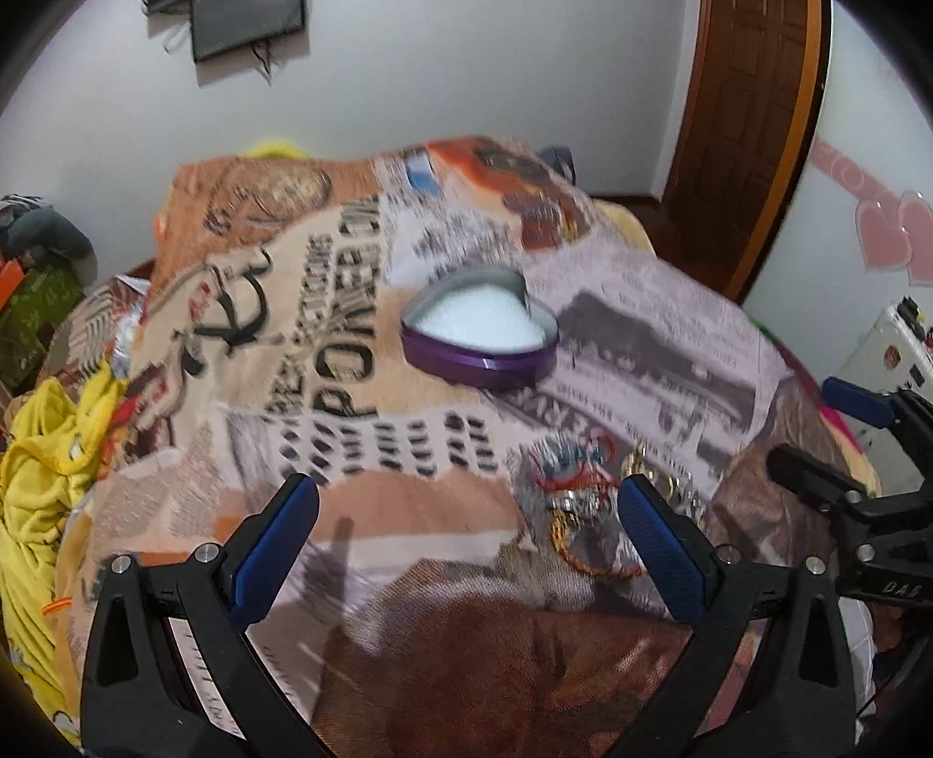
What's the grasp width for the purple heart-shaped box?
98 millimetres
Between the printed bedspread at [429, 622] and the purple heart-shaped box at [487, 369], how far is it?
143 millimetres
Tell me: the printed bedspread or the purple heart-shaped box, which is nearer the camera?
The printed bedspread
